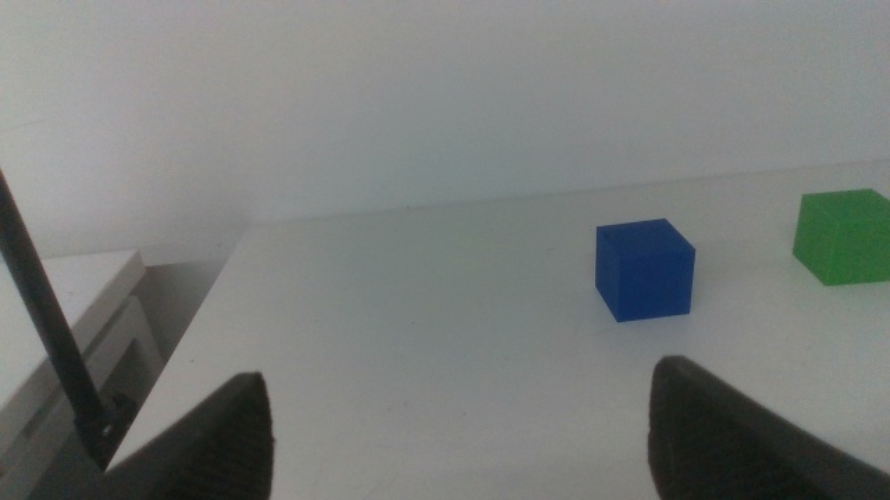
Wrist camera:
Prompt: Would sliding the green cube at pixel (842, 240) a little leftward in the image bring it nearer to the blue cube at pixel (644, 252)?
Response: yes

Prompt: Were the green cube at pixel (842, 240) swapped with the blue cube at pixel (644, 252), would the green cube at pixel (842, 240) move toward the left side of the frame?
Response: yes

